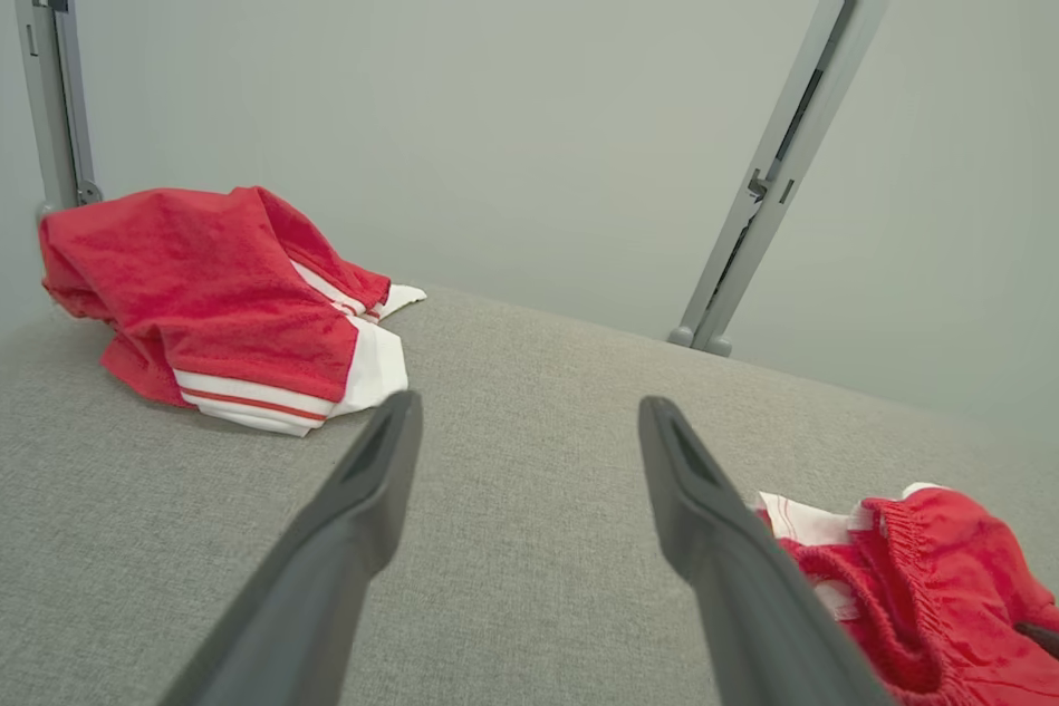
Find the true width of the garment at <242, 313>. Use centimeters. 12.1
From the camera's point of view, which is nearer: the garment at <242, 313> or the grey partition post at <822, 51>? garment
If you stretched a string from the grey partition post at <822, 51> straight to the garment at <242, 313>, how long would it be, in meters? 0.789
